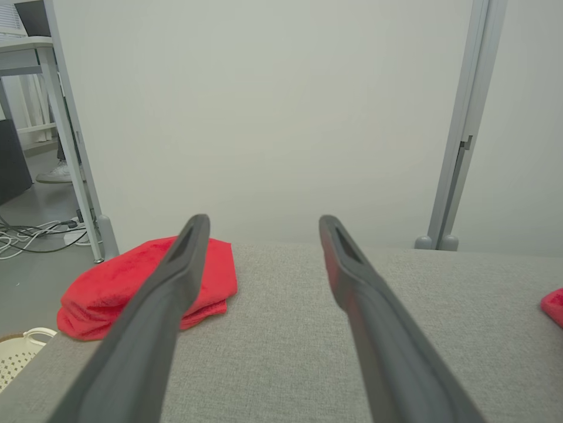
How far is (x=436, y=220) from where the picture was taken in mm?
745

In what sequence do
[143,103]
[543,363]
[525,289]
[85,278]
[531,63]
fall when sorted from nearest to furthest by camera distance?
[543,363] < [85,278] < [525,289] < [531,63] < [143,103]

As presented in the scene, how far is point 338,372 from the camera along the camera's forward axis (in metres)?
0.274

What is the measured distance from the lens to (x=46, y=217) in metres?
1.426

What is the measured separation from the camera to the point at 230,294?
0.359 metres

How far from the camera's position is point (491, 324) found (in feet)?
1.053

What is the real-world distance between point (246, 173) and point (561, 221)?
2.627 feet

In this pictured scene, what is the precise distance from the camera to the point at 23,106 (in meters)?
2.460

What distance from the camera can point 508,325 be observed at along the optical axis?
0.318 meters

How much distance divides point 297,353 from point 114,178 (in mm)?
787

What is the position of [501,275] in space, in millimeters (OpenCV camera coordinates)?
(310, 90, 407)

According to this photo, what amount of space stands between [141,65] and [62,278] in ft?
2.646

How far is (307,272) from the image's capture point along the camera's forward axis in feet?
1.383

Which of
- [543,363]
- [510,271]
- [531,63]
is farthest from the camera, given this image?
[531,63]

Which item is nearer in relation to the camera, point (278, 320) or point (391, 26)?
point (278, 320)

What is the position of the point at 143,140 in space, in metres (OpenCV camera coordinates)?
(-0.378, -0.193, 0.772)

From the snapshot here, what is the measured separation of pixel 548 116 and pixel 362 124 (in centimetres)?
40.0

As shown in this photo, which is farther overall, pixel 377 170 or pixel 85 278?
pixel 377 170

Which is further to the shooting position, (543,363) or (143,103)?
(143,103)

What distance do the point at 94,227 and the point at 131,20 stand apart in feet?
2.376

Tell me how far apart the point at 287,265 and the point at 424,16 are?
57.1 cm

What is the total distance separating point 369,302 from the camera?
0.232 ft

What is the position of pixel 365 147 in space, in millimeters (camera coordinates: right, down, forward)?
(203, -152, 693)
